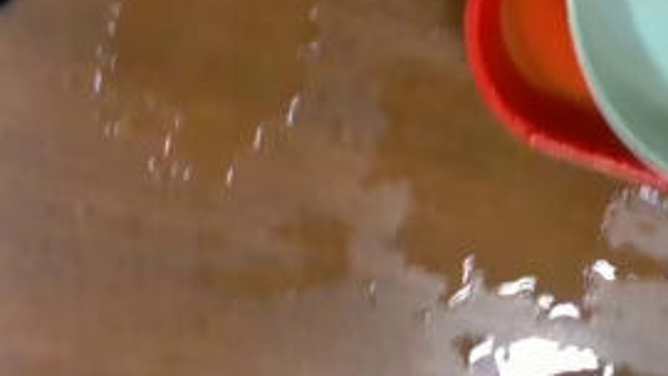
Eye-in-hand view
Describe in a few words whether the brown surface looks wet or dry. Wet-looking, with shiny patches
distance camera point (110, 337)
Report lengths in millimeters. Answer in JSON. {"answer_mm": 309}
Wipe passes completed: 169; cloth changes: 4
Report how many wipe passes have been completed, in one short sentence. 169 wipe passes have been completed.
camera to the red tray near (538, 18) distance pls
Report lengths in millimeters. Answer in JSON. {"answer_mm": 252}
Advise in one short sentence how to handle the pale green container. Grip it gently by the rim and lift it slowly, keeping it level in case there is something inside.
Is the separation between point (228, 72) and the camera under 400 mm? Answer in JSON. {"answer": true}
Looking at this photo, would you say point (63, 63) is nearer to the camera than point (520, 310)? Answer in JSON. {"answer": true}
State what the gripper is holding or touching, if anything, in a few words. Nothing that can be seen
